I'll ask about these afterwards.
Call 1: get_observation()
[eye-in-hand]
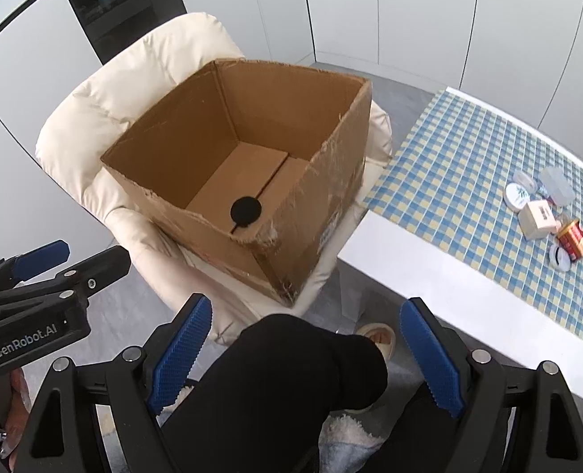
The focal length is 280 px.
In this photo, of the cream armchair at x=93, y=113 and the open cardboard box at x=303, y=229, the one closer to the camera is the open cardboard box.
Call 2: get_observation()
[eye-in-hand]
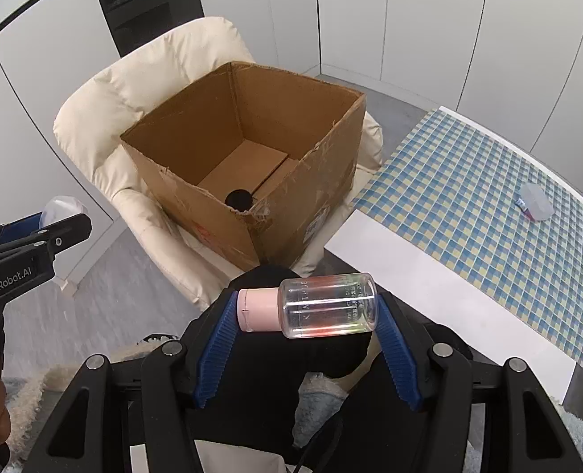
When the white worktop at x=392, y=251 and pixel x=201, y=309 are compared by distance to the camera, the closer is pixel x=201, y=309.
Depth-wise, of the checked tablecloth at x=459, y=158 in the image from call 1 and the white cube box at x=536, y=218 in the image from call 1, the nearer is the white cube box.
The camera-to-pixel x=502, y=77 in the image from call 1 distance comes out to 32.1in.
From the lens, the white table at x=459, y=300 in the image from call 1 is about 12.8in away.
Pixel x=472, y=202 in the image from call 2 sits 17.5in from the camera.
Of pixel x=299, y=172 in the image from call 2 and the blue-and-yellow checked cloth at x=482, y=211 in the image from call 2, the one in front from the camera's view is pixel x=299, y=172 in the image from call 2.
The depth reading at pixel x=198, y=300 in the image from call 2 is 13.7in.
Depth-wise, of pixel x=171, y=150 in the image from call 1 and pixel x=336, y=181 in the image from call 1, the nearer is pixel x=336, y=181 in the image from call 1.
